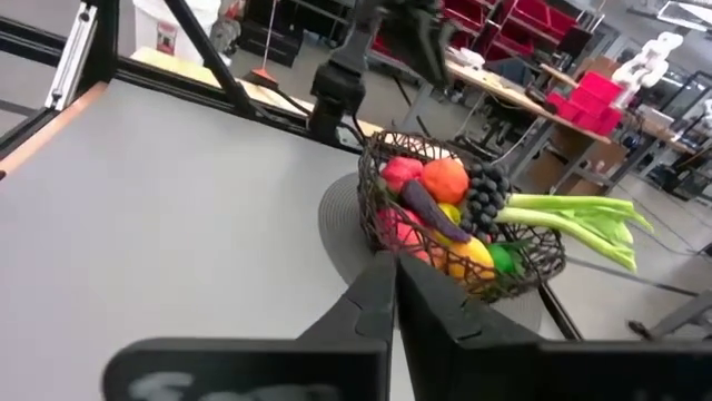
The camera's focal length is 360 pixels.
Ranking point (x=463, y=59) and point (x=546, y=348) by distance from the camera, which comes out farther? point (x=463, y=59)
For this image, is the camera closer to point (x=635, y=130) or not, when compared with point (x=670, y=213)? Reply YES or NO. YES
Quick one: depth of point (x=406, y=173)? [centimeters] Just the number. 53
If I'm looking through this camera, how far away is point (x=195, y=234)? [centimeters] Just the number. 39
